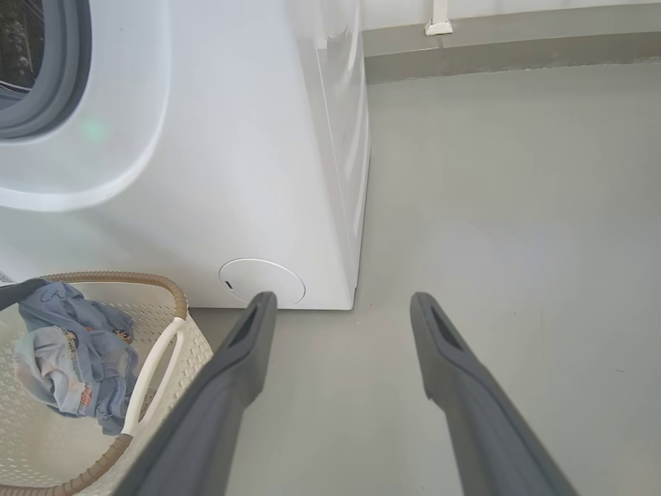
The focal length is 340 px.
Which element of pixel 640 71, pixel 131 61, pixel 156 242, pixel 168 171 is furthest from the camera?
pixel 640 71

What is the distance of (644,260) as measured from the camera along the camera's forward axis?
417 mm

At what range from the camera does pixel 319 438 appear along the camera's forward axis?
1.133 ft

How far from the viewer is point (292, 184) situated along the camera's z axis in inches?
10.77

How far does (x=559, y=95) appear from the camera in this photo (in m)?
0.704

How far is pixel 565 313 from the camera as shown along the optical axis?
15.36 inches

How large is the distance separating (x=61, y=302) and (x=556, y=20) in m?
1.145

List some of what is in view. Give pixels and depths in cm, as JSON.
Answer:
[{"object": "bare floor", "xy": [546, 207], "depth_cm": 50.3}, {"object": "washing machine", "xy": [222, 173], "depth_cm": 27.4}]

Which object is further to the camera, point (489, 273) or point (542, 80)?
point (542, 80)

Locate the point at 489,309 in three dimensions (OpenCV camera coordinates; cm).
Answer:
(19.2, 7.5, 40.9)

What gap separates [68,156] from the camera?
30.5cm

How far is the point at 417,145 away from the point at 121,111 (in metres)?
0.530

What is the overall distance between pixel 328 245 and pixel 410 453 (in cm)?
21.4

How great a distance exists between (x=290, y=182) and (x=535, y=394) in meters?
0.320

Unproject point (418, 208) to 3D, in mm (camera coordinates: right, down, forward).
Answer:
(140, -64, 546)

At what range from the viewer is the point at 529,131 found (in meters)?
0.634

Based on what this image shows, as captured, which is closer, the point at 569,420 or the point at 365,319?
the point at 569,420

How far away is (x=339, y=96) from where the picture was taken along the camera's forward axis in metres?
0.305
